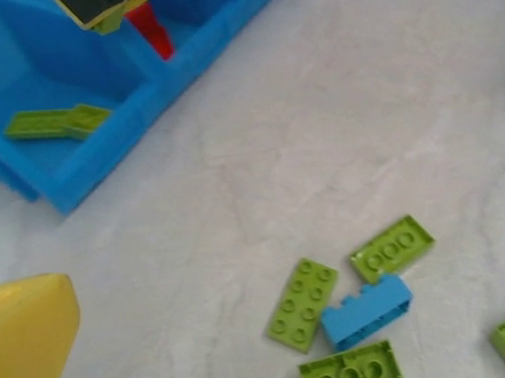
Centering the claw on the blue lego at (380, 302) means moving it 2 inches to the right and 7 inches down.
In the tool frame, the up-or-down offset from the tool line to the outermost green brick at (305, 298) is 7 inches down.
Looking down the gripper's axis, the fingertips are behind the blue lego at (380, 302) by 6 inches.
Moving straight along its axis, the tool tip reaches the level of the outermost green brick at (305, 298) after 7 inches.
